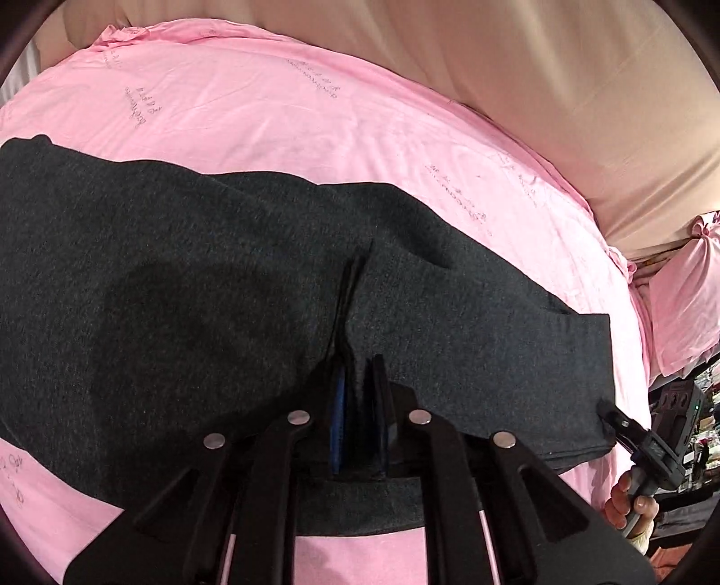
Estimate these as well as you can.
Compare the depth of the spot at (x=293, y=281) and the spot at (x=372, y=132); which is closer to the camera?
spot at (x=293, y=281)
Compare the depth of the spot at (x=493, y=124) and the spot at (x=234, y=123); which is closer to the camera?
spot at (x=234, y=123)
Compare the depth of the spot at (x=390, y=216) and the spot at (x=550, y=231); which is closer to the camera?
spot at (x=390, y=216)
